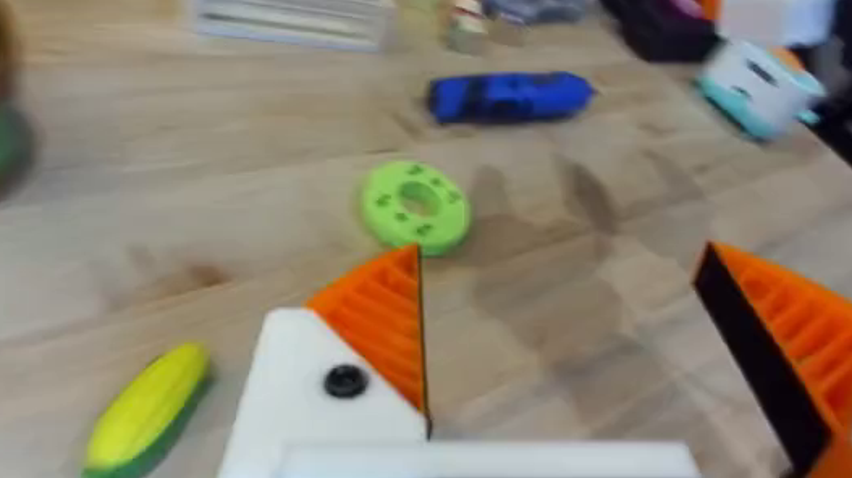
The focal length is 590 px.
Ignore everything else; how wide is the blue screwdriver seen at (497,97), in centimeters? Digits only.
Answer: 4.8
